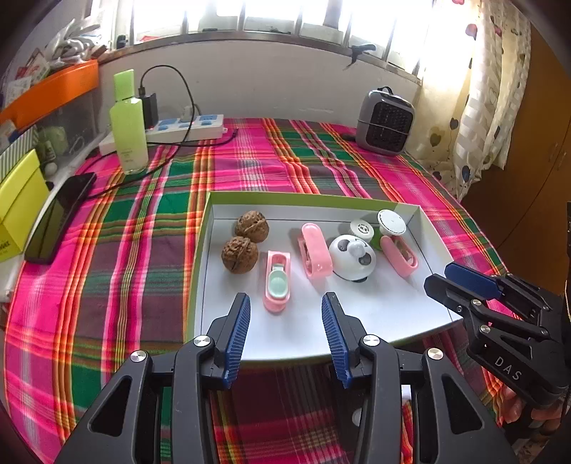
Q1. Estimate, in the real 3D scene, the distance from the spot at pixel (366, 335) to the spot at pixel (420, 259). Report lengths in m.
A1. about 0.189 m

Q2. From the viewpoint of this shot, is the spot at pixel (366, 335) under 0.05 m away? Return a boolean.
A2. false

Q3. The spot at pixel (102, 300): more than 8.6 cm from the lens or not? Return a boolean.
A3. true

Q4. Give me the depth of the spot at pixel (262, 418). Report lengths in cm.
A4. about 11.0 cm

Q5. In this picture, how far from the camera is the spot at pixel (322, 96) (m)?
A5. about 0.504 m

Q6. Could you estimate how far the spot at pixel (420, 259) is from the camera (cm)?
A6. about 22.0 cm

